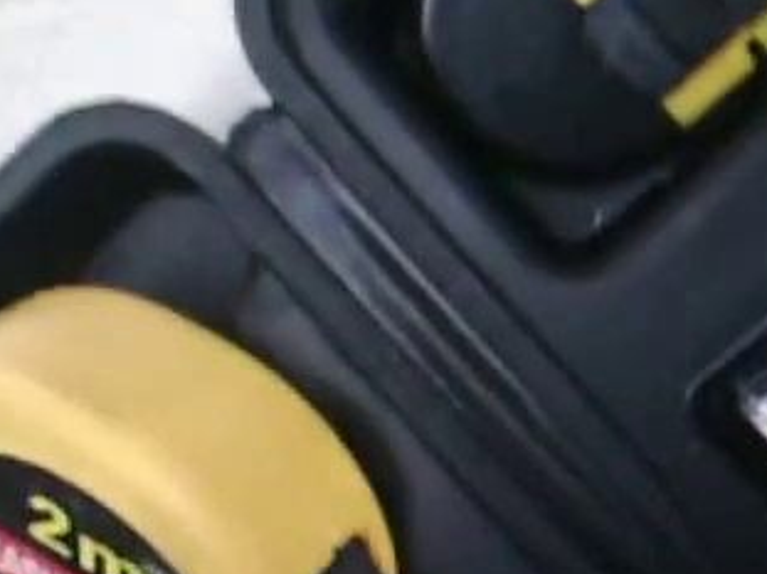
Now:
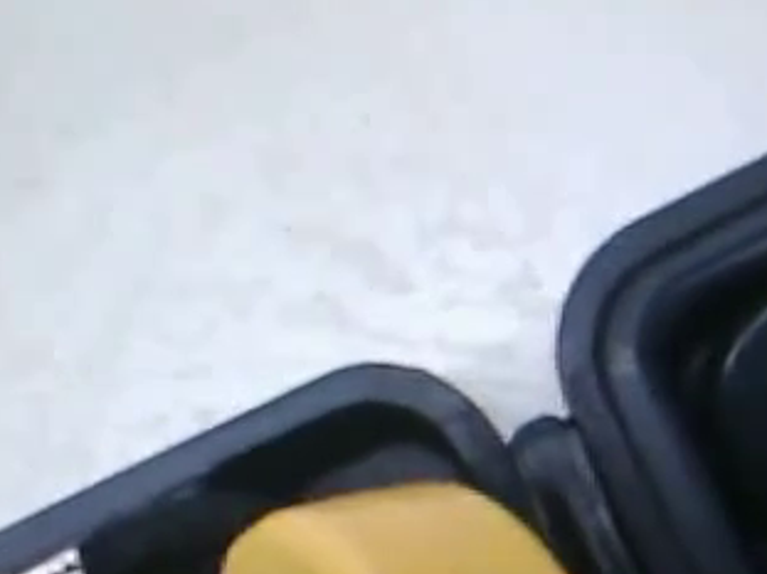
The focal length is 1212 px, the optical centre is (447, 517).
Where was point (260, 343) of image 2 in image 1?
out of view
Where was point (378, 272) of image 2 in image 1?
out of view
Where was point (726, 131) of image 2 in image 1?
out of view
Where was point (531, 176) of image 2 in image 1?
out of view
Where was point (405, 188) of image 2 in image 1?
out of view
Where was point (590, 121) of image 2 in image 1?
out of view
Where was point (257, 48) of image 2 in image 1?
out of view
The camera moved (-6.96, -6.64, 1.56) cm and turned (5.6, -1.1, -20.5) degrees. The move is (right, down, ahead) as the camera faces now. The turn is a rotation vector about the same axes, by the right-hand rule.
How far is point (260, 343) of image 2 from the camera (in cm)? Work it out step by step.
Match in image 1: out of view, so can't triangulate
Depth by eye ≈ 16.0 cm
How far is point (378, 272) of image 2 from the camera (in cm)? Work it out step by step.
Match in image 1: out of view, so can't triangulate
Depth by eye ≈ 15.8 cm
